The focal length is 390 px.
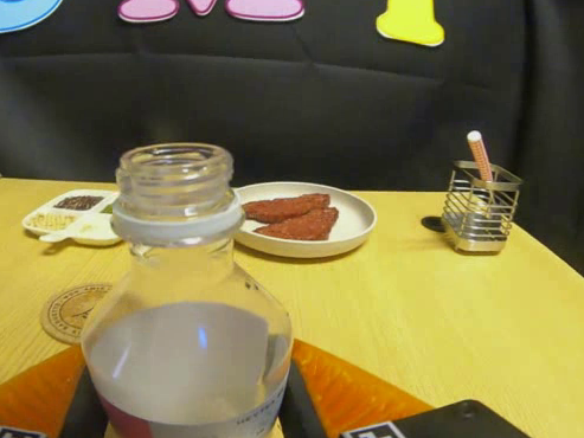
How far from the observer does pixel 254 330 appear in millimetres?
102

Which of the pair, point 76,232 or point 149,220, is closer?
point 149,220

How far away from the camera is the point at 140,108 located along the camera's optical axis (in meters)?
0.647

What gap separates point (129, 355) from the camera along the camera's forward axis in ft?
0.294

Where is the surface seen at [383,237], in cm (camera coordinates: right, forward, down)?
(11.5, 47.7, 2.7)

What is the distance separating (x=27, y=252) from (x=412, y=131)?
71.1cm

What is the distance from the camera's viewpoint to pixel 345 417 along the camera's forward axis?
0.313 ft

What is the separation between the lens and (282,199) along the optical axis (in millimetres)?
543

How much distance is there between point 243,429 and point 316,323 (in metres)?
0.213

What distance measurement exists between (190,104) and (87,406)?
65.9 cm

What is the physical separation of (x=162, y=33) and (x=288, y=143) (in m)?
0.334

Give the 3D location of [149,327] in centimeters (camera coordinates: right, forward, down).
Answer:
(-3.5, 9.2, 3.3)

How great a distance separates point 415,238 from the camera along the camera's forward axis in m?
0.474

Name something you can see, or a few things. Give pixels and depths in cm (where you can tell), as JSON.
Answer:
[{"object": "small divided dish", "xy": [74, 217], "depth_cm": 43.9}, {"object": "wooden table", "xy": [473, 321], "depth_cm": 31.3}, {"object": "clear bottle", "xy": [188, 333]}, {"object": "round cork coaster", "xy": [70, 311], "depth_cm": 26.8}, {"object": "wire holder", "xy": [479, 207]}, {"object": "plate", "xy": [348, 232]}]

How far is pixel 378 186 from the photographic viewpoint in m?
0.782

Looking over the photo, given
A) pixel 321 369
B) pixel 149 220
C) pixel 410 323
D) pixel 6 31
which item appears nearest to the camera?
pixel 149 220

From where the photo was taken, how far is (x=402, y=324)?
310 mm

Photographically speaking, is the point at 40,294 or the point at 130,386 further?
the point at 40,294
